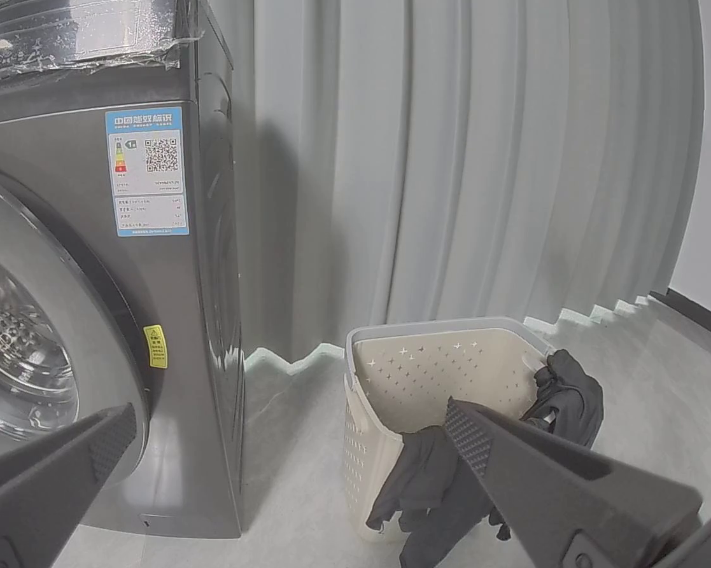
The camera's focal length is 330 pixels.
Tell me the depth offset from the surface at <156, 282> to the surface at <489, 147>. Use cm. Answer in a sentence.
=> Subtracting the depth of the surface at <156, 282> from that of the surface at <489, 147> gives 64.1 cm.
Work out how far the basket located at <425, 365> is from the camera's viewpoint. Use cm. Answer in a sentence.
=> The distance from the camera to the basket located at <425, 365> is 68.0 cm.
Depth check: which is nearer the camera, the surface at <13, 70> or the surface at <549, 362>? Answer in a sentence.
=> In this photo, of the surface at <13, 70> and the surface at <549, 362>, the one closer to the camera is the surface at <13, 70>.
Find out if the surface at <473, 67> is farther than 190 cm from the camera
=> no
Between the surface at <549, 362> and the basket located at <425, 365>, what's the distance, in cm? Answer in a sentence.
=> The segment joining the surface at <549, 362> and the basket located at <425, 365> has a length of 23.6 cm.
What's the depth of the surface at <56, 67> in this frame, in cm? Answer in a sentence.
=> The surface at <56, 67> lies at roughly 15.4 cm from the camera.
